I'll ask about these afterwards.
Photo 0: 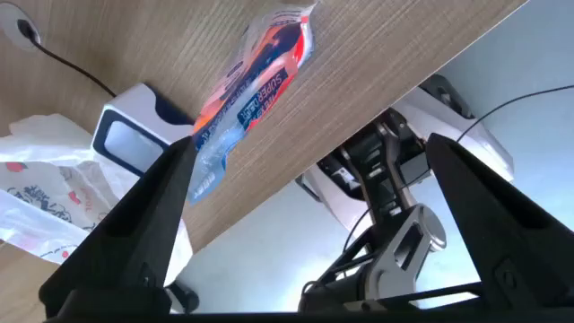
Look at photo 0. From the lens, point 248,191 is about 39.1 cm away.
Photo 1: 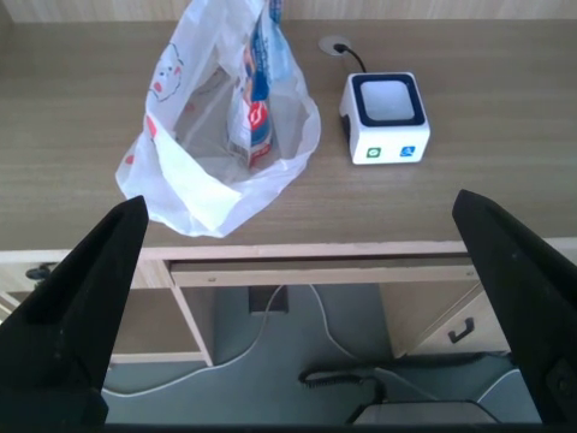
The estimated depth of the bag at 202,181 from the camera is 38.3 cm.
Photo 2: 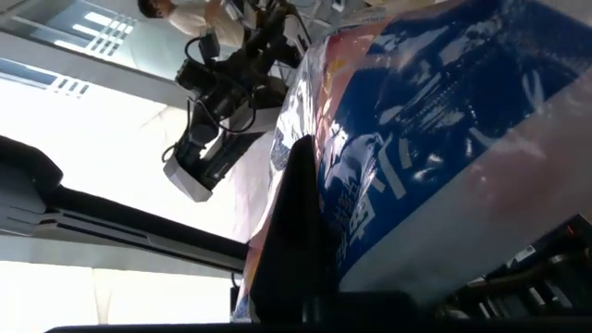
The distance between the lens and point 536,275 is 84.1 cm.
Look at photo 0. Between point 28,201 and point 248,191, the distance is 35.4 cm.
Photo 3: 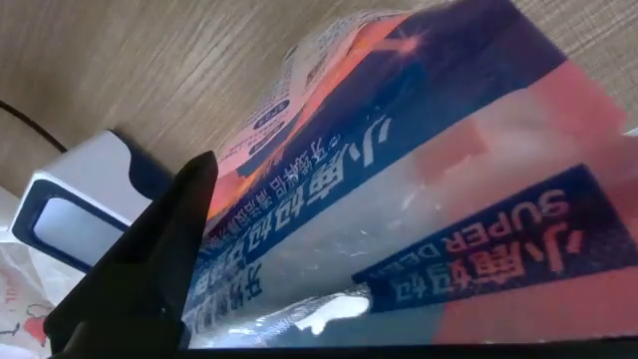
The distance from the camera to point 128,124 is 22.9 cm.
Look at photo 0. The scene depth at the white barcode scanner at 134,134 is 33.3 cm.
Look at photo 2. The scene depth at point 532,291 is 82.4 cm.
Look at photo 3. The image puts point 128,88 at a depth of 21.5 cm.
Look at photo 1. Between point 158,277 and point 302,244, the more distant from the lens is point 158,277.
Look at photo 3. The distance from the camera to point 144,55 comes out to 20.2 cm.
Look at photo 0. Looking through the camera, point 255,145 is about 34.8 cm away.
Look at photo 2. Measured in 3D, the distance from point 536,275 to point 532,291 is 5.1 cm.
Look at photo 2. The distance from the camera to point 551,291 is 80.4 cm.
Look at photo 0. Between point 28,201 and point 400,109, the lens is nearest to point 28,201.
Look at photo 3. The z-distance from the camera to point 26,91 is 23.7 cm.
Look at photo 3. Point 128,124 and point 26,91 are 8.4 cm apart.
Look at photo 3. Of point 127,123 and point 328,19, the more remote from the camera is point 127,123.
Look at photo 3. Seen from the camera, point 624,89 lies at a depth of 15.1 cm.
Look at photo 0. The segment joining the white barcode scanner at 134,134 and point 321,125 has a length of 21.2 cm.
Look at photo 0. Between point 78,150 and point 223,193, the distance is 23.9 cm.
